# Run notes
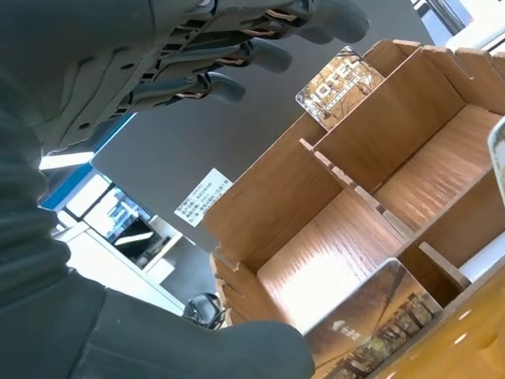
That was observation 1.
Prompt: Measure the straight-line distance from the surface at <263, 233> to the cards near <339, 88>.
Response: It's about 11.7 cm.

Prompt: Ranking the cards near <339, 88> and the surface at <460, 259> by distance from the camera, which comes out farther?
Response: The cards near <339, 88> is further.

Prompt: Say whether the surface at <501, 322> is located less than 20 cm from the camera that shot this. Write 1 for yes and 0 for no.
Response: 1

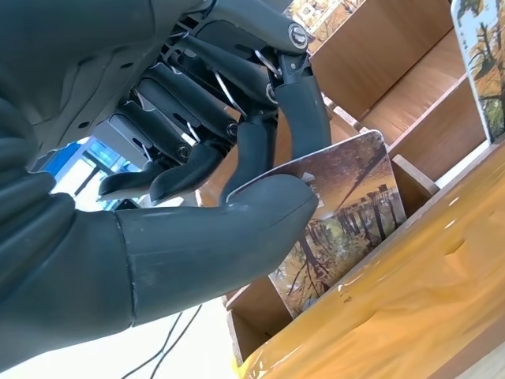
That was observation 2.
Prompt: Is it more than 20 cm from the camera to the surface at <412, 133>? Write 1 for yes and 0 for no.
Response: 0

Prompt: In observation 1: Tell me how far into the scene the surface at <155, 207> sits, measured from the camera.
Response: 36.1 cm, roughly.

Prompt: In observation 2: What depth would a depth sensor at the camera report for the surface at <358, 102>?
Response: 22.7 cm.

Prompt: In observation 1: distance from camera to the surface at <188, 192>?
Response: About 36.2 cm from the camera.

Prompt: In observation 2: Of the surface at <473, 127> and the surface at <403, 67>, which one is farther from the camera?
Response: I think the surface at <403, 67>.

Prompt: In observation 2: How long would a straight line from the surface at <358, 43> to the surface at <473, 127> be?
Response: Somewhere around 10.5 cm.

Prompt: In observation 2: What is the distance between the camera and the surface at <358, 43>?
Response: About 21.6 cm from the camera.

